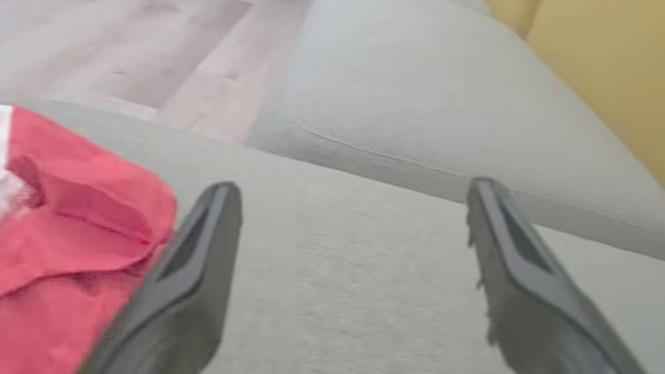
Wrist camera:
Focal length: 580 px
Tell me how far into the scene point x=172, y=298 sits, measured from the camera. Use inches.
3 inches

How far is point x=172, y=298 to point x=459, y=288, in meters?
0.31 meters

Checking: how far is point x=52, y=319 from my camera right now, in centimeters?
23 centimeters

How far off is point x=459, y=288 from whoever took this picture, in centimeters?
37 centimeters

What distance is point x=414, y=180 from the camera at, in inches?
25 inches

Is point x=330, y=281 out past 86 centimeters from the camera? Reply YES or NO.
NO

